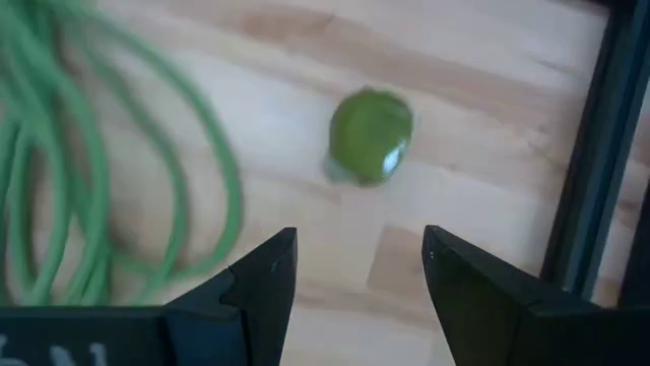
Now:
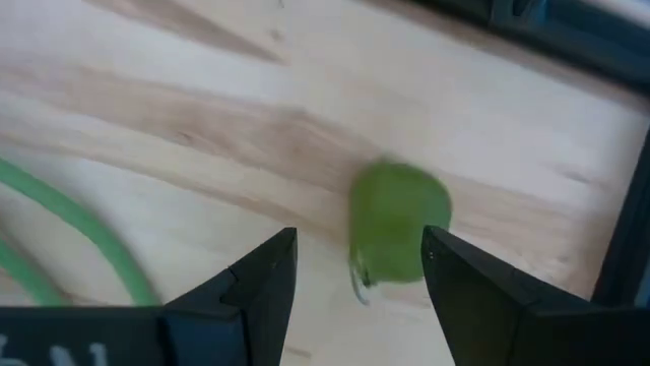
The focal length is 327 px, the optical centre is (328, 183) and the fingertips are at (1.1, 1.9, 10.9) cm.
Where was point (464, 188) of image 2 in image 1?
[458, 72]
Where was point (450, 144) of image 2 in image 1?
[446, 40]
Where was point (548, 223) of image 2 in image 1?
[528, 100]
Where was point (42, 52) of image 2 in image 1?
out of view
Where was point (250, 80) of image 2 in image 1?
out of view
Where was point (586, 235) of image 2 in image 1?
[560, 111]
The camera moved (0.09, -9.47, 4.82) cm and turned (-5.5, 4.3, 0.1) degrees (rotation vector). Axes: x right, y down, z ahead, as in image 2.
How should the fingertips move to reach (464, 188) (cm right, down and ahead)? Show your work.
In image 1: (458, 72)
Lens distortion: small
Corrected for the turn = (458, 72) rotated by (5.5, -4.3, -0.1) degrees = (434, 39)
Disparity in y = 39 - 188 = -149 px
Pixels from centre = 39 - 183 = -144 px
Depth = (focal length · move down - pixels from centre · move ahead) / disparity = (327 · (-9.47) - (-144) · 4.82) / (-149) = (-3096.69 - (-694.08)) / (-149) = -2402.61 / (-149) = 16.1 cm
Right of the camera = (x - centre x) · depth / focal length = (464 - 328) · 16.1 / 327 = 6.7 cm
Down from the camera = (y - centre y) · depth / focal length = (188 - 183) · 16.1 / 327 = 0.2 cm
Offset = (right, down, depth) - fingertips = (6.7, 0.2, 16.1) - (1.1, 1.9, 10.9) = (5.6, -1.7, 5.2) cm
Would closing now pinch that exact spot? no
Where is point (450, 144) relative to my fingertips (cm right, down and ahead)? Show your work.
In image 1: (446, 40)
Lens distortion: small
Corrected for the turn = (446, 40) rotated by (5.5, -4.3, -0.1) degrees = (424, 5)
Disparity in y = 5 - 144 = -139 px
Pixels from centre = 5 - 183 = -178 px
Depth = (focal length · move down - pixels from centre · move ahead) / disparity = (327 · (-9.47) - (-178) · 4.82) / (-139) = (-3096.69 - (-857.96)) / (-139) = -2238.73 / (-139) = 16.1 cm
Right of the camera = (x - centre x) · depth / focal length = (450 - 328) · 16.1 / 327 = 6.0 cm
Down from the camera = (y - centre y) · depth / focal length = (144 - 183) · 16.1 / 327 = -1.9 cm
Offset = (right, down, depth) - fingertips = (6.0, -1.9, 16.1) - (1.1, 1.9, 10.9) = (4.9, -3.8, 5.2) cm
Would closing now pinch that exact spot? no
